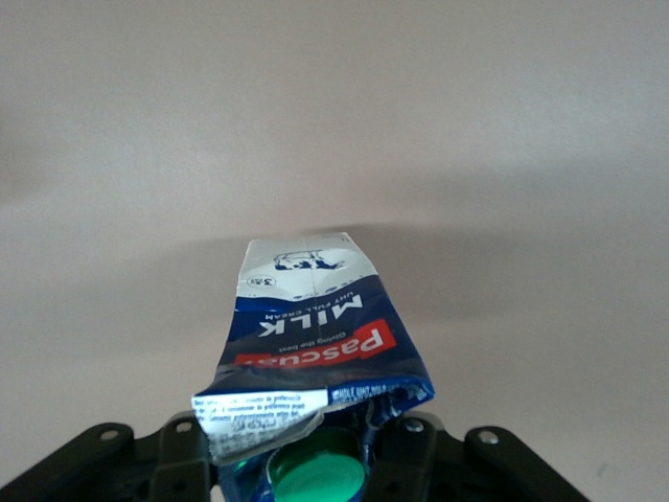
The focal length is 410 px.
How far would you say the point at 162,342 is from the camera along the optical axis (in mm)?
420

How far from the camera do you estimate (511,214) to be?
409 mm

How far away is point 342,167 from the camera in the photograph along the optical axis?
15.40 inches

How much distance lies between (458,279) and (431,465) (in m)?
0.341

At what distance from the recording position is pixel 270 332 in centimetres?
14.9

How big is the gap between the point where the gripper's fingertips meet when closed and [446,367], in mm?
310

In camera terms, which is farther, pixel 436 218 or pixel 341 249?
pixel 436 218

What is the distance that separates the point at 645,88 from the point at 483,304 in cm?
26.1

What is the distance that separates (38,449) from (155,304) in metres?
0.216

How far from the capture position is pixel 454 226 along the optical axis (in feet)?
1.340

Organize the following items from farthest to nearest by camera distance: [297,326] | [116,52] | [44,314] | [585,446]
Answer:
[585,446], [44,314], [116,52], [297,326]

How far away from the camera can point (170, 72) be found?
367 millimetres

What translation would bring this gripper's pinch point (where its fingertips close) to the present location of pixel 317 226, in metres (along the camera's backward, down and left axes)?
(-0.238, -0.091, 0.010)

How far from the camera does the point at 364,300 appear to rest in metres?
0.166

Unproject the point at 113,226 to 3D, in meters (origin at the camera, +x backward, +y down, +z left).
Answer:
(-0.393, -0.028, 0.219)

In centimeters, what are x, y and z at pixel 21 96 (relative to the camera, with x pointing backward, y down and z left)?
(-36.5, -14.4, 28.7)

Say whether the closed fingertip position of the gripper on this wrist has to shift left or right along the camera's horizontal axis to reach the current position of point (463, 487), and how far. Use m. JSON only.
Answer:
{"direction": "right", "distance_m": 0.043}

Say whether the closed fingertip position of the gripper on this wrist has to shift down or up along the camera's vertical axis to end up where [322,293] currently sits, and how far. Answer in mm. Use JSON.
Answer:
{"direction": "up", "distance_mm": 46}

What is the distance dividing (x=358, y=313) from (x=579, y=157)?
358 mm

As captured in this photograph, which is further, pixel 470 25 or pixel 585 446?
pixel 585 446

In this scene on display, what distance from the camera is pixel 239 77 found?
370mm

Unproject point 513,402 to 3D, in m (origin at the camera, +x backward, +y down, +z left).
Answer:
(-0.453, 0.165, -0.198)

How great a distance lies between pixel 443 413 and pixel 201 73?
42.9 cm

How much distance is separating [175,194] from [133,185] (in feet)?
0.131

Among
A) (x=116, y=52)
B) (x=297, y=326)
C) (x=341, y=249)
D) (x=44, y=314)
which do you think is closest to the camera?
(x=297, y=326)

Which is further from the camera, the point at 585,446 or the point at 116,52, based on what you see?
the point at 585,446

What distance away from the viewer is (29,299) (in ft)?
1.325
